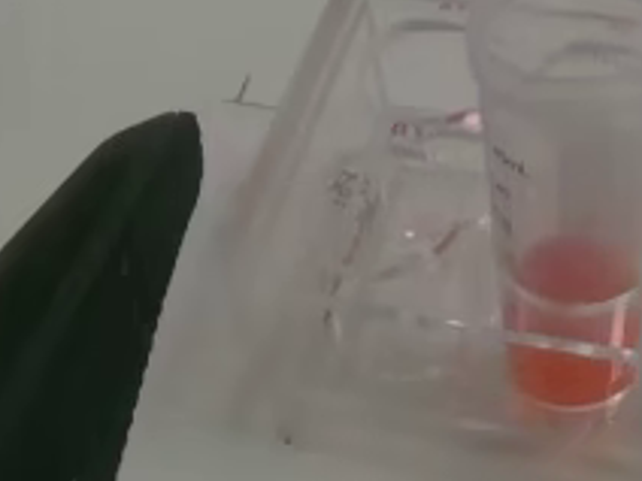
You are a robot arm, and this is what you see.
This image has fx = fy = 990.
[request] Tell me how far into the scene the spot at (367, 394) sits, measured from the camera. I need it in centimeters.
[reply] about 24.0 cm
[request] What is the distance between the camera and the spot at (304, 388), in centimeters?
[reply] about 24.4 cm
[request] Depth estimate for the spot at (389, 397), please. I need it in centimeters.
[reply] about 23.8 cm
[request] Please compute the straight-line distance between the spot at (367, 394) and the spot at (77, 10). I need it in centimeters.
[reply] about 17.6 cm
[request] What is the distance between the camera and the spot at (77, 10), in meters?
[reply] about 0.339 m
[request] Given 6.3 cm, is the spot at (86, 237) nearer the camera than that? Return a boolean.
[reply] false
